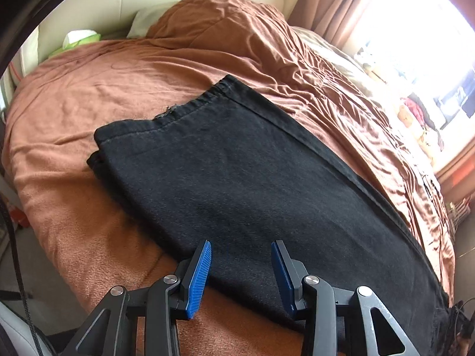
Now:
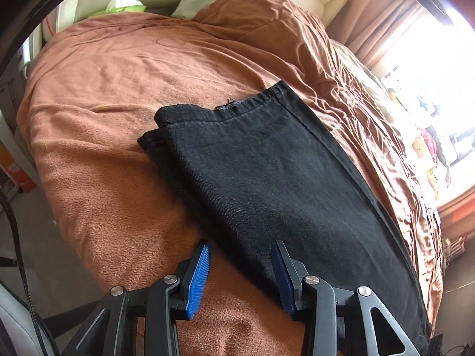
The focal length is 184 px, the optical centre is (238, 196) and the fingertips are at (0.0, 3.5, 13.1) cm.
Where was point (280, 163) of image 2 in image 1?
[223, 154]
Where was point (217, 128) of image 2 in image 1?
[154, 135]
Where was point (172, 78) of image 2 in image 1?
[121, 98]
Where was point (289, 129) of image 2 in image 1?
[235, 120]
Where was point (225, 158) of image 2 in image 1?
[159, 161]
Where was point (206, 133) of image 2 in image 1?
[140, 142]
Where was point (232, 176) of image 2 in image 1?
[164, 176]
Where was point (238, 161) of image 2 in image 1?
[173, 161]
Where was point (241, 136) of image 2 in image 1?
[179, 138]
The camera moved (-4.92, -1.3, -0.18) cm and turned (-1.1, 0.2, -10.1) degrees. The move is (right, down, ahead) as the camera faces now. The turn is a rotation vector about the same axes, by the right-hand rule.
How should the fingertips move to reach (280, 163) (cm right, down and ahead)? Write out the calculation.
Match in image 1: (223, 154)
Lens distortion: small
Corrected for the turn = (223, 154) rotated by (1.1, -0.2, 10.1) degrees = (230, 148)
Parallax in x = 230 − 280 = -50 px
Pixels from centre = 230 − 238 = -8 px
Depth = (focal length × move right − pixels from centre × move ahead) / parallax = (184 × (-4.92) − (-8) × (-0.18)) / (-50) = (-905.28 − 1.44) / (-50) = -906.72 / (-50) = 18.1 cm
Right of the camera ≈ 4.3 cm
Down from the camera ≈ -3.4 cm
Offset = (right, down, depth) − fingertips = (4.3, -3.4, 18.1) − (0.0, 3.5, 13.1) = (4.3, -6.9, 5.0) cm
If I closed now, would that point be between the fingertips? no
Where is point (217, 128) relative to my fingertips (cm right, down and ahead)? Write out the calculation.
Match in image 1: (154, 135)
Lens distortion: too large to triangulate
Depth by eye ≈ 15.4 cm
Right of the camera ≈ -1.8 cm
Down from the camera ≈ -6.0 cm
Offset = (right, down, depth) − fingertips = (-1.8, -6.0, 15.4) − (0.0, 3.5, 13.1) = (-1.8, -9.5, 2.3) cm
If I closed now, would that point be between the fingertips? no
